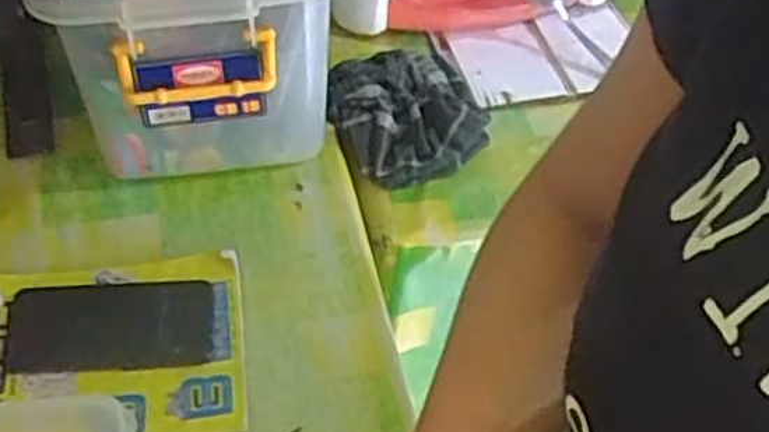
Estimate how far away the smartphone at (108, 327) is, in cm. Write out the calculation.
Opposite edges: (5, 331), (216, 322)
True span across the view: about 15.9 cm
Span in the image = sqrt((216 - 5)^2 + (331 - 322)^2) = 211 px
Focal length: about 950 px
Depth = focal length * true span / span in the image = 950 * 15.9 / 211 = 71.6 cm
